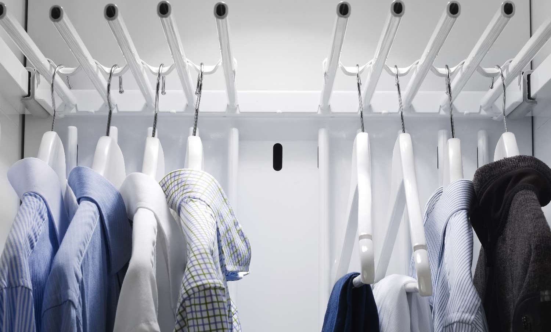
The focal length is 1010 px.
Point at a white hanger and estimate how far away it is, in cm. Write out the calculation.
Location: (398, 206)
Edge pixels: (395, 65), (410, 292)
Size in the image = √((410 - 395)² + (292 - 65)²) = 227 px
Physical size ≈ 26.6 cm
Distance from the camera = focal length × physical size / size in the image = 1010 × 26.6 / 227 = 118.4 cm
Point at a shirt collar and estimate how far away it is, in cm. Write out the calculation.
Location: (222, 213)
Edge pixels: (179, 169), (247, 271)
Size in the image = √((247 - 179)² + (271 - 169)²) = 123 px
Physical size ≈ 13.7 cm
Distance from the camera = focal length × physical size / size in the image = 1010 × 13.7 / 123 = 112.5 cm
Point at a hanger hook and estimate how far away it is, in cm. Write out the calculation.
Location: (157, 100)
Edge pixels: (153, 136), (161, 63)
Size in the image = √((161 - 153)² + (136 - 63)²) = 73 px
Physical size ≈ 9.3 cm
Distance from the camera = focal length × physical size / size in the image = 1010 × 9.3 / 73 = 128.7 cm
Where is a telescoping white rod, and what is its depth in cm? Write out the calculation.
Location: (129, 50)
Edge pixels: (108, 4), (153, 107)
Size in the image = √((153 - 108)² + (107 - 4)²) = 112 px
Physical size ≈ 13.2 cm
Distance from the camera = focal length × physical size / size in the image = 1010 × 13.2 / 112 = 119.0 cm
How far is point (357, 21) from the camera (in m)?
1.508
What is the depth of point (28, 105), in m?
1.367
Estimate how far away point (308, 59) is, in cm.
149.9
